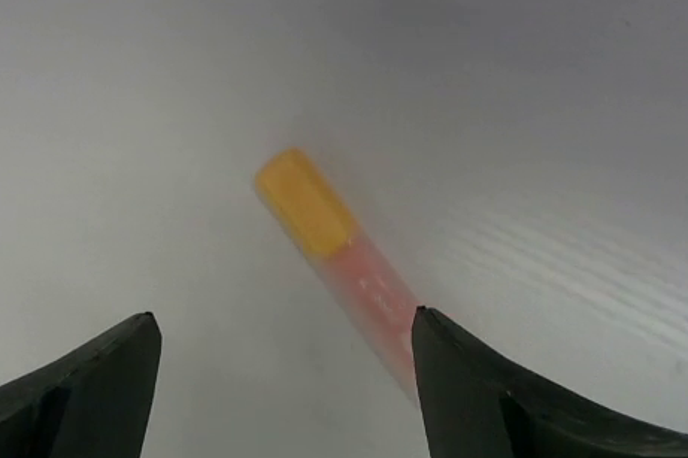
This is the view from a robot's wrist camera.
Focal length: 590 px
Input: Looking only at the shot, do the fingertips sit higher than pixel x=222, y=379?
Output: Yes.
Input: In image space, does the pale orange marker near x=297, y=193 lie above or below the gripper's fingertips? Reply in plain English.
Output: The pale orange marker near x=297, y=193 appears above the gripper's fingertips in the shot.
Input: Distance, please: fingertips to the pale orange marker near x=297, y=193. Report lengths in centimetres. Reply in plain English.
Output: 9.2 cm, roughly.
